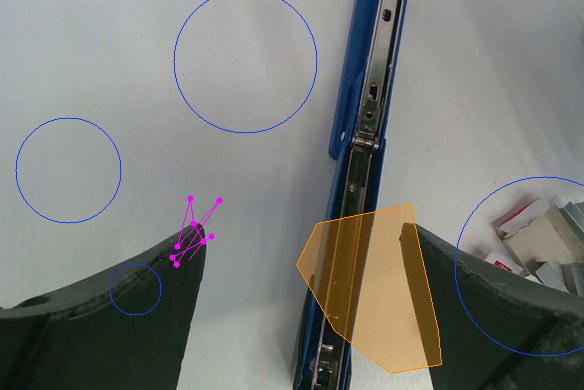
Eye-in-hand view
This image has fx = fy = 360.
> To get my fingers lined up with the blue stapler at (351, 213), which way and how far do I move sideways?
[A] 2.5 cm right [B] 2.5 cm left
A
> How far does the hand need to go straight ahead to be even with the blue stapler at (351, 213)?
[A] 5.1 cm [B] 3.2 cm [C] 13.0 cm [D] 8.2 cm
B
